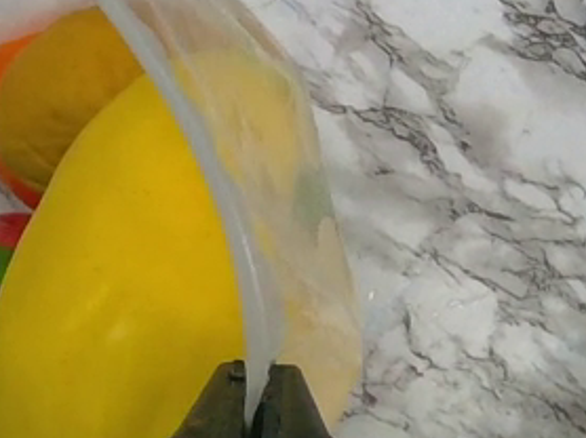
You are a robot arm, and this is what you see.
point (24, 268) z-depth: 6.9 in.
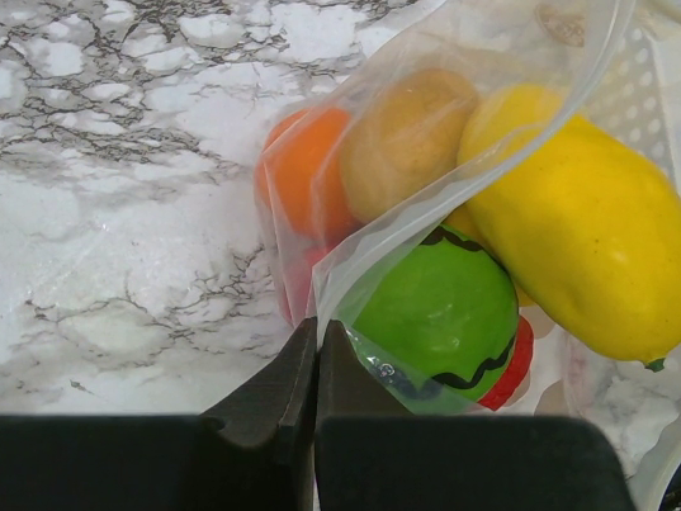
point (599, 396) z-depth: 14.0 in.
